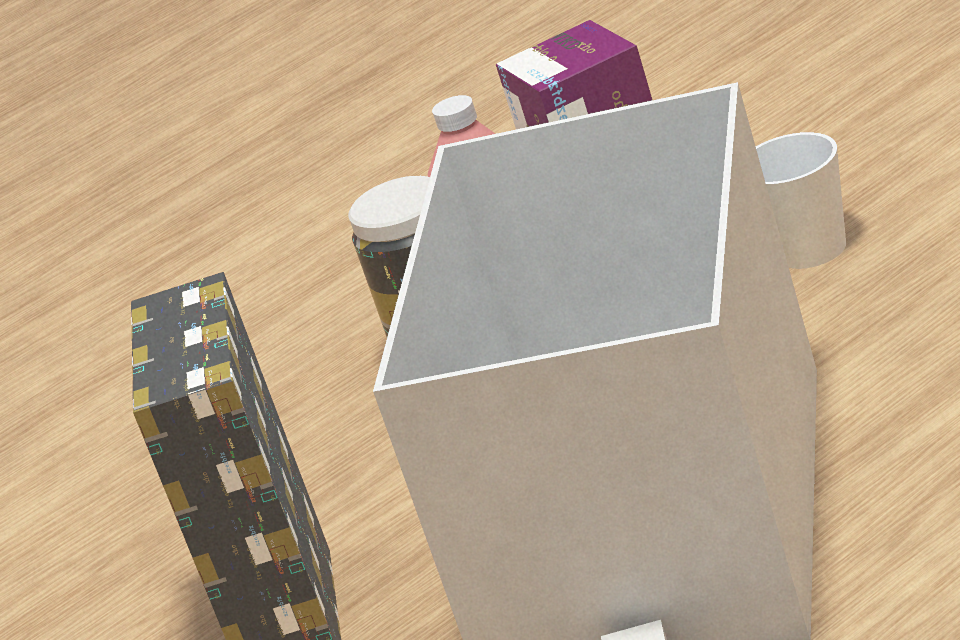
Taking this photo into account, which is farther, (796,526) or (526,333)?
(526,333)

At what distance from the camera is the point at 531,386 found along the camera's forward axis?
1626 millimetres

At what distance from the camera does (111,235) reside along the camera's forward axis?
246.3cm

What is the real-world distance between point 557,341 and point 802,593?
324 mm

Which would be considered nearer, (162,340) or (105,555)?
(162,340)

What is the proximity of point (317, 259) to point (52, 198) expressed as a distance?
361 mm

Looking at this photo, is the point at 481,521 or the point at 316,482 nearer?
the point at 481,521

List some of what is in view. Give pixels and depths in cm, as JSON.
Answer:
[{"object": "cup", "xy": [805, 196], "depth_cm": 203.5}]

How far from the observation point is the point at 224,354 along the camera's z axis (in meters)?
1.73

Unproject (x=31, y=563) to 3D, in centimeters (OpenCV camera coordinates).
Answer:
(-31.3, 17.0, 203.0)

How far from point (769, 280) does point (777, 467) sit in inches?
6.29

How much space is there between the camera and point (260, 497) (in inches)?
68.45

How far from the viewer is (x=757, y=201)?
1.83 metres

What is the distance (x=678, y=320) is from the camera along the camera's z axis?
1.94 meters

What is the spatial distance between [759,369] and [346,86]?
3.153 feet

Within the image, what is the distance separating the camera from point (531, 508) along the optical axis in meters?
1.67

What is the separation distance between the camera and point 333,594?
1.87 m

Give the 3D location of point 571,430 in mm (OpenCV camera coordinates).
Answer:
(51, 62, 1638)
